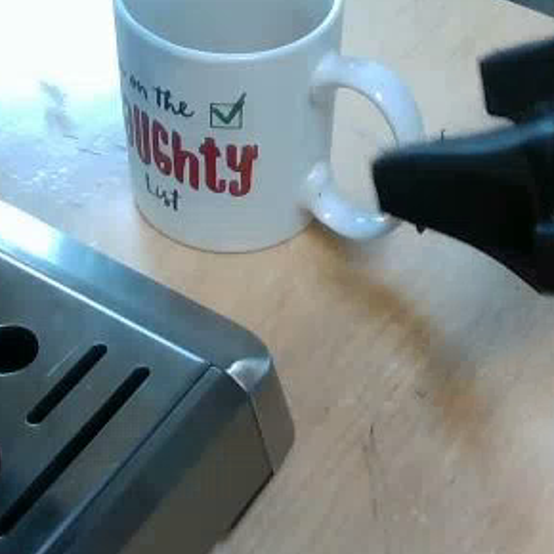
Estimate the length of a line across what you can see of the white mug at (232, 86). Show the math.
Real size ≈ 9.5 cm
Edges: (124, 97), (392, 72)
Size in the image = sqrt((392 - 124)^2 + (97 - 72)^2) = 269 px
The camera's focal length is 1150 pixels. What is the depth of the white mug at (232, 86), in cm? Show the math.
Depth = focal length * real size / size in the image = 1150 * 9.5 / 269 = 40.6 cm
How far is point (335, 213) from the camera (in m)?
0.44
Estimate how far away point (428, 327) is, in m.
0.43
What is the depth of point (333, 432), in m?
0.40
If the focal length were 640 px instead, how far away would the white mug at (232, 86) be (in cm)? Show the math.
Depth = focal length * real size / size in the image = 640 * 9.5 / 269 = 22.6 cm
